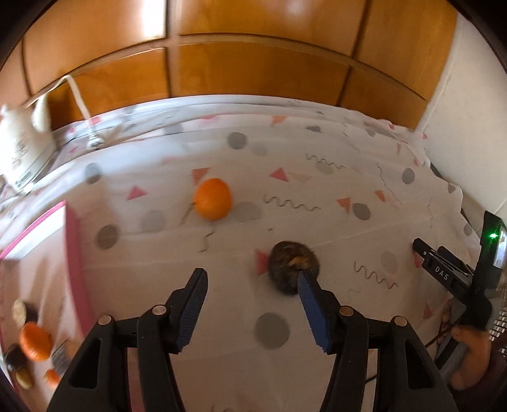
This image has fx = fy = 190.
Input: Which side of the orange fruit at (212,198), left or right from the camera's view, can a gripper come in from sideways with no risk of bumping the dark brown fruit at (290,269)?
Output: left
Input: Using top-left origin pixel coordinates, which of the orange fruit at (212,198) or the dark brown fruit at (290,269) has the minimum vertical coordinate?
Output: the orange fruit
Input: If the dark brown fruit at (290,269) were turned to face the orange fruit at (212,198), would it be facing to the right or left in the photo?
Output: left
